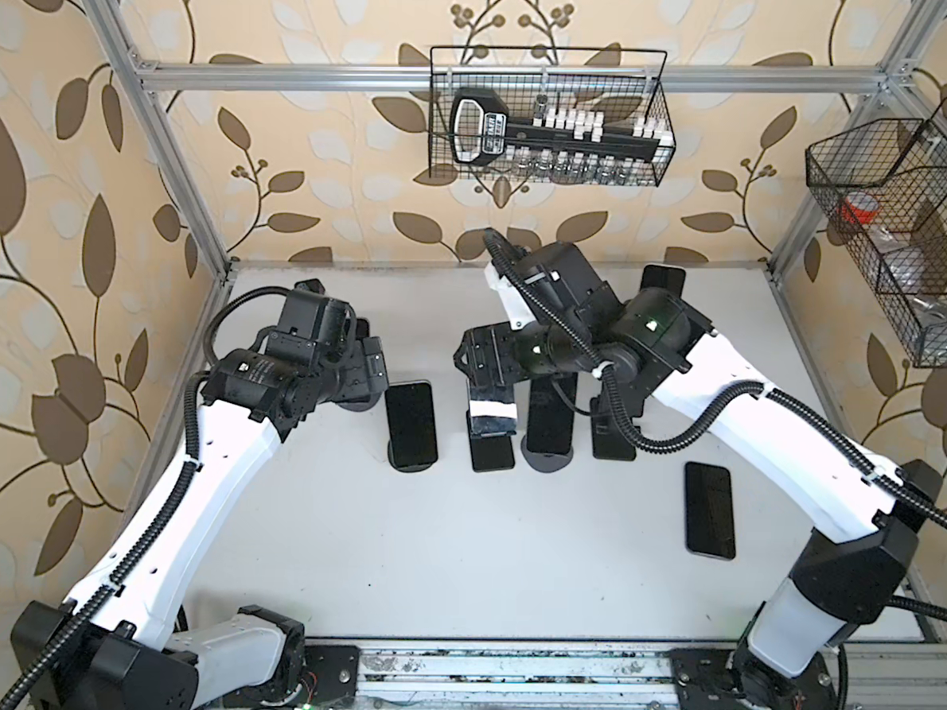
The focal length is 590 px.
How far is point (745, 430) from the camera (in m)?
0.458
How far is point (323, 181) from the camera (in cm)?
110.4
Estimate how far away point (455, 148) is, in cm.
89.2
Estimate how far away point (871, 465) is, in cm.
42.9
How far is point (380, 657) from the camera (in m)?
0.774
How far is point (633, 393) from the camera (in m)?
0.502
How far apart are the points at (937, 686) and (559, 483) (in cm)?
53.7
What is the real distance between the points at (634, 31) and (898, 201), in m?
0.474
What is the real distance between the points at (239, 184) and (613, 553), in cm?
92.3
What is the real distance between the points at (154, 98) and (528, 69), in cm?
61.9
